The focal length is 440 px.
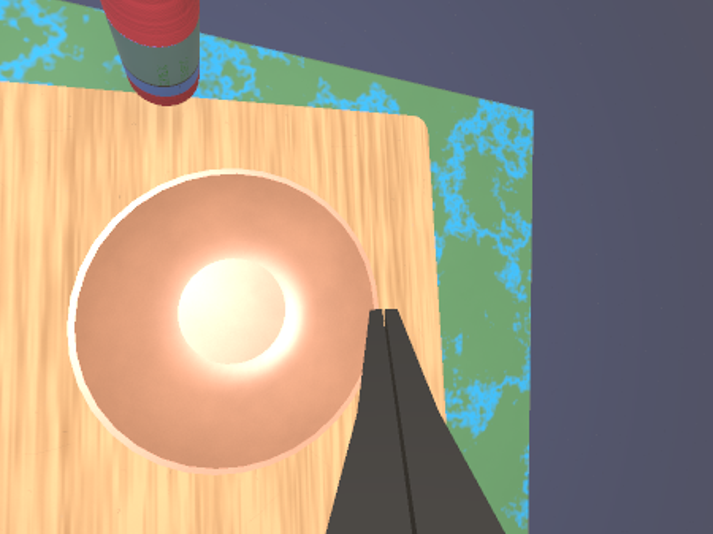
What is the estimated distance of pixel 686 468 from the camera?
133.2 cm

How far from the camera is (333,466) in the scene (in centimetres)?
29.4

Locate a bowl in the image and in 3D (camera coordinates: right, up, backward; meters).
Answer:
(221, 320), at (-0.083, -0.032, -0.268)

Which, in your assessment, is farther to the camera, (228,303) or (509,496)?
(509,496)

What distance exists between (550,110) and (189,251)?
1.237 metres

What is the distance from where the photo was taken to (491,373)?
13.36 inches

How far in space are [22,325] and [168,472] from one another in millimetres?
116

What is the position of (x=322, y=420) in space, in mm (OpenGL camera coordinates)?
(-19, -84, -247)

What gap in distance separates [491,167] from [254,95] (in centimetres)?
19.1

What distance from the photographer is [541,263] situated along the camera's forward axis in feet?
3.889

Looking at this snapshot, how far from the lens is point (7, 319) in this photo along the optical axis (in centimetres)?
23.4

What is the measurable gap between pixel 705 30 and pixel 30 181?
6.523ft

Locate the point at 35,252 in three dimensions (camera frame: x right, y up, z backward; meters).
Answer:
(-0.180, 0.008, -0.239)

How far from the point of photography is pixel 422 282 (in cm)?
32.1

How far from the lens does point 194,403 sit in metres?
0.252

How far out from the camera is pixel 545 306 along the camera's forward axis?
1.185 meters
